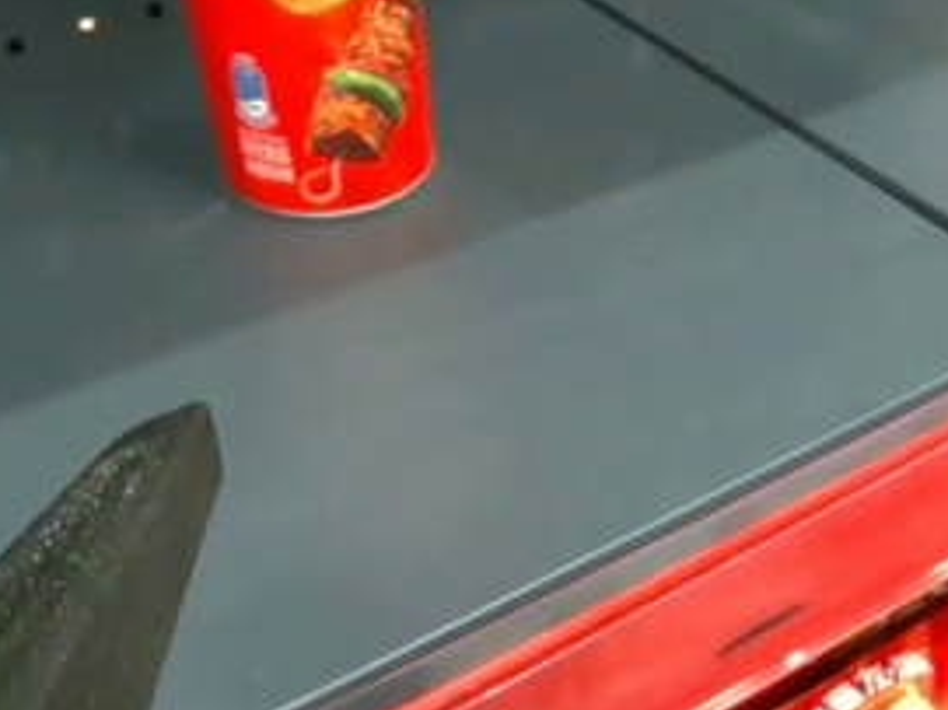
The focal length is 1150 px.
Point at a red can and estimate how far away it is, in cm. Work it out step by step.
Location: (295, 36)
Edges: (196, 51), (422, 33)
Apparent size = √((422 - 196)² + (51 - 33)²) = 227 px
Real size ≈ 6.3 cm
Distance = focal length × real size / apparent size = 1150 × 6.3 / 227 = 31.9 cm
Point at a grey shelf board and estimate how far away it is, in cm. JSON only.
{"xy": [501, 334], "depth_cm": 31.4}
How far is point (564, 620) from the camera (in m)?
0.253
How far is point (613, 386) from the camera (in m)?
0.298
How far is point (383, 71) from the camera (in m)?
0.326
